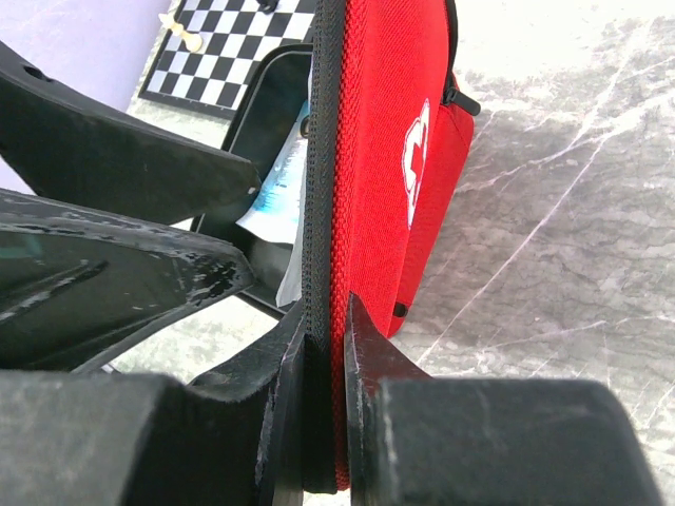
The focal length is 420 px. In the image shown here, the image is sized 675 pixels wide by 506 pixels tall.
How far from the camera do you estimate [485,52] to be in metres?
0.410

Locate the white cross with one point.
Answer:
(415, 158)

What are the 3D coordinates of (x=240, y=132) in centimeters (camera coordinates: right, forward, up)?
(-11.0, 43.0, 12.4)

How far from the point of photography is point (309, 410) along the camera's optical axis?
109 millimetres

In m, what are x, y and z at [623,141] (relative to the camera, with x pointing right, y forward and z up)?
(0.225, 0.332, 0.089)

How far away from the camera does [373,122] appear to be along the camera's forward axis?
0.134 meters

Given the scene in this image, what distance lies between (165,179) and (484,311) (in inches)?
11.19

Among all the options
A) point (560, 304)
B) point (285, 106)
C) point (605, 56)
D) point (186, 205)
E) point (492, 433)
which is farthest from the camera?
point (285, 106)

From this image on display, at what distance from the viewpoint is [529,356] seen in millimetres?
330

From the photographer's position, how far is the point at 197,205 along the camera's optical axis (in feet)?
0.536

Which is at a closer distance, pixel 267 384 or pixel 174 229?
pixel 267 384

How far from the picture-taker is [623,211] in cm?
32.1

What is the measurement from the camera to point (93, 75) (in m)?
0.695

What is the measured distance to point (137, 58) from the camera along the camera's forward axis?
745 mm

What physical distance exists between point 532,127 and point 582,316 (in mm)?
172

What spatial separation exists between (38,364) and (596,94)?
416 mm

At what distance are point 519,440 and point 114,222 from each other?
0.323 ft

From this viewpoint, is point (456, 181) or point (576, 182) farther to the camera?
point (456, 181)
